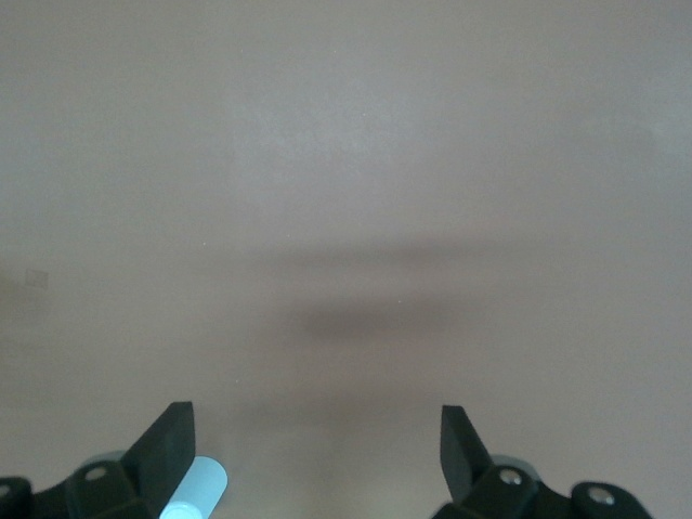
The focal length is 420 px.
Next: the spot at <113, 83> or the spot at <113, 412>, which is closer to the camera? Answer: The spot at <113, 83>.
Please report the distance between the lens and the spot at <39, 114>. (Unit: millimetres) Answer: About 527 mm.
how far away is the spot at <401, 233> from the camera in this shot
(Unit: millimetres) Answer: About 554 mm.
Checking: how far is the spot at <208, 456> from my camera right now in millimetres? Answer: About 614 mm.
